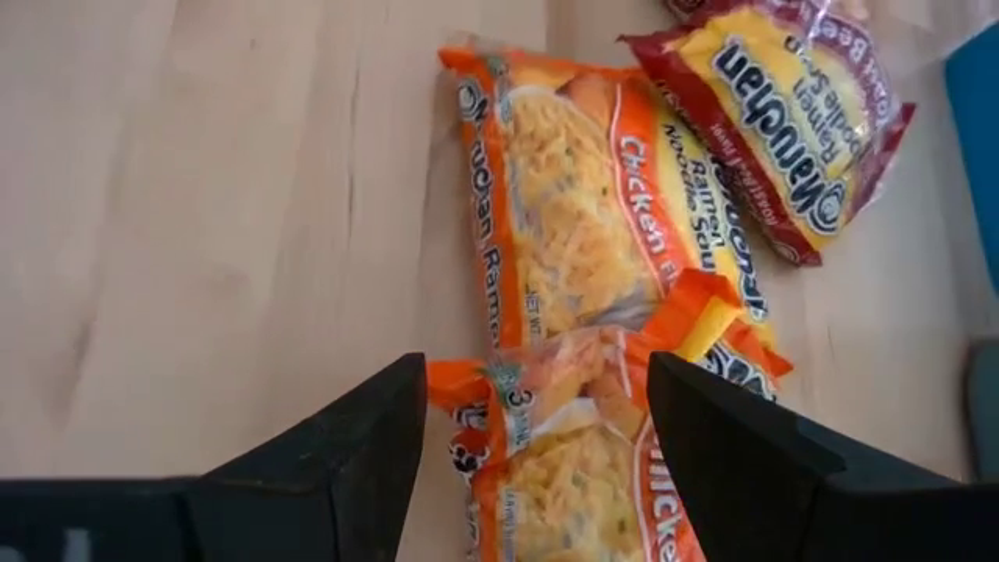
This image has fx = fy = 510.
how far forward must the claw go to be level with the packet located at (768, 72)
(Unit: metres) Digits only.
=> 0.10
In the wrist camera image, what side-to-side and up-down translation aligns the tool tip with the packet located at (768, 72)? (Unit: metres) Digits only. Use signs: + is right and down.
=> 0.09, -0.06
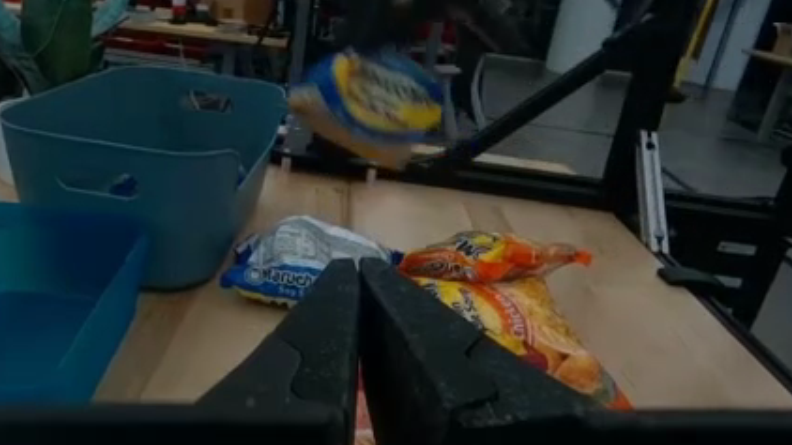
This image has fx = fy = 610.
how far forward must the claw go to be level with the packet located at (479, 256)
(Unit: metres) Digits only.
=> 0.33
